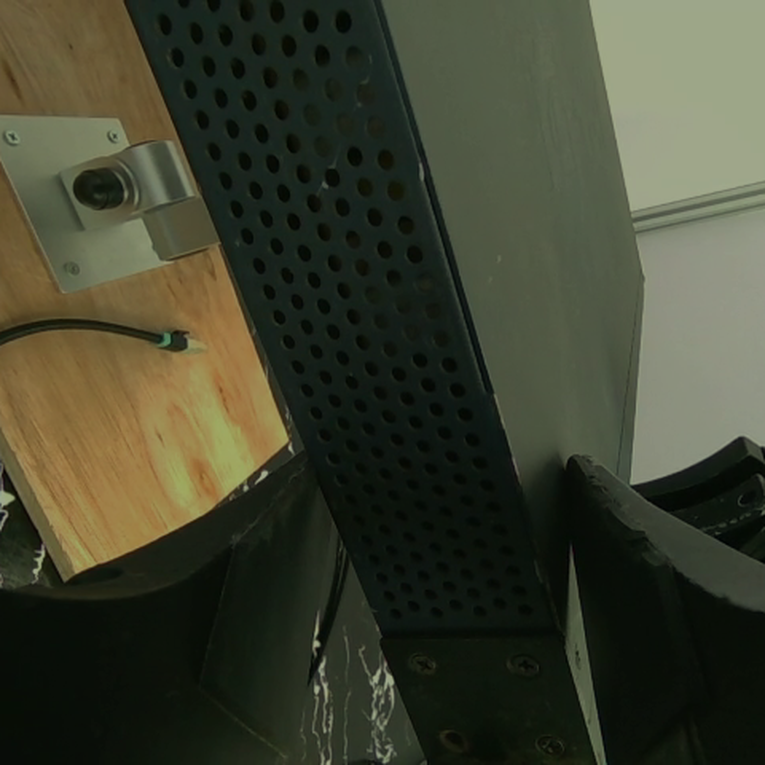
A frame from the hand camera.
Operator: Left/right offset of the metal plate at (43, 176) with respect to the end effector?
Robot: Estimate: 24.2 centimeters left.
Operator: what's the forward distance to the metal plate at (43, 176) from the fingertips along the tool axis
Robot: Around 24.3 centimeters to go.
